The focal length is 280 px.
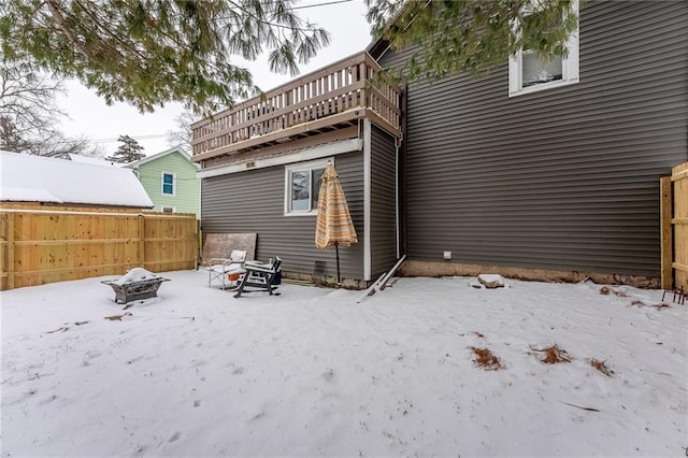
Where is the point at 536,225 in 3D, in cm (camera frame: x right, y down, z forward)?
(380, -7, 556)

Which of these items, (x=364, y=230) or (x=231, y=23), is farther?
(x=364, y=230)

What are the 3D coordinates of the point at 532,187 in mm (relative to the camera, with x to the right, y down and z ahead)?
(3743, -821, 5602)

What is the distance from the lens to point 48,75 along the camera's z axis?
3.42 m

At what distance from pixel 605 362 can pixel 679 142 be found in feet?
14.8

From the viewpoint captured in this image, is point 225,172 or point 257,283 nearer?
point 257,283

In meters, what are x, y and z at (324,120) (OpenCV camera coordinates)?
(-0.41, -2.22, 5.81)

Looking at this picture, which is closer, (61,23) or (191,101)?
(61,23)

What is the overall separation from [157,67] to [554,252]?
22.5 ft

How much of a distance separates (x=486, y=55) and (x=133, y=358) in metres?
4.72

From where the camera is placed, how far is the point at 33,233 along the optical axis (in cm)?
575

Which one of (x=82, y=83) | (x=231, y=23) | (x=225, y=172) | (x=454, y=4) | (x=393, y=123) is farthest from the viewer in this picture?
(x=225, y=172)

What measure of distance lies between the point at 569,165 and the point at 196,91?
6.26 metres

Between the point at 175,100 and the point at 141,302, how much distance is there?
10.9ft

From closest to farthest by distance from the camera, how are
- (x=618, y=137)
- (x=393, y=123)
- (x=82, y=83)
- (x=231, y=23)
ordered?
1. (x=231, y=23)
2. (x=82, y=83)
3. (x=618, y=137)
4. (x=393, y=123)

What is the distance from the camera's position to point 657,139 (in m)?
4.67

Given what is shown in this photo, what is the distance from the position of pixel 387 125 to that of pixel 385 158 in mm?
705

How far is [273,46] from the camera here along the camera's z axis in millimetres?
3135

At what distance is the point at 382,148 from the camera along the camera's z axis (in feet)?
20.4

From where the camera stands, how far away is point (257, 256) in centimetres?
741

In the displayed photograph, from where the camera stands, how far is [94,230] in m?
6.62

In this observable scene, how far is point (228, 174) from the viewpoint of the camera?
8.16 metres

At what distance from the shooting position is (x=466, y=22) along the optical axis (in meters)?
2.90
